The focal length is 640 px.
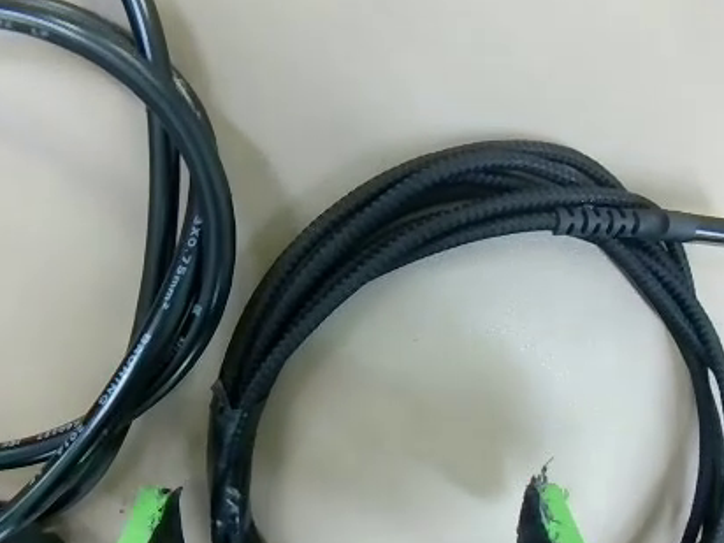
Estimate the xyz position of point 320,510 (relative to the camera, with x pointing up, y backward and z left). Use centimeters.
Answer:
(-6.3, -16.0, 1.1)

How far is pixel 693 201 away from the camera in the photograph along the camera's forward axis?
157 millimetres

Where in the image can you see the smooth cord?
(180, 222)

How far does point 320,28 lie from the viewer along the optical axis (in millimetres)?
141

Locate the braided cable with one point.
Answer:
(499, 178)

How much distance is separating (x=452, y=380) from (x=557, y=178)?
5.6 centimetres

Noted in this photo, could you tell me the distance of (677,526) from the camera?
0.569ft

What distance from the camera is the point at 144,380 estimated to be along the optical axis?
121mm

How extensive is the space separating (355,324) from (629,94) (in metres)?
0.092

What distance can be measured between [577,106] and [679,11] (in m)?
0.044

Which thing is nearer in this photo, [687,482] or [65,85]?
[65,85]

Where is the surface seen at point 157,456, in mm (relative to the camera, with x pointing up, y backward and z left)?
(-47, -153, 53)

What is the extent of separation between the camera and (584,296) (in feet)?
0.517

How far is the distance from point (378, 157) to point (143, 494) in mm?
94

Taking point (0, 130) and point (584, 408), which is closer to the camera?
point (0, 130)

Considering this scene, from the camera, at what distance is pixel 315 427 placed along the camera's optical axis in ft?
0.513

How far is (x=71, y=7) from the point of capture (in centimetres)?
12.4

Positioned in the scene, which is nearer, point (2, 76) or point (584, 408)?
point (2, 76)

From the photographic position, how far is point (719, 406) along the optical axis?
0.532 feet
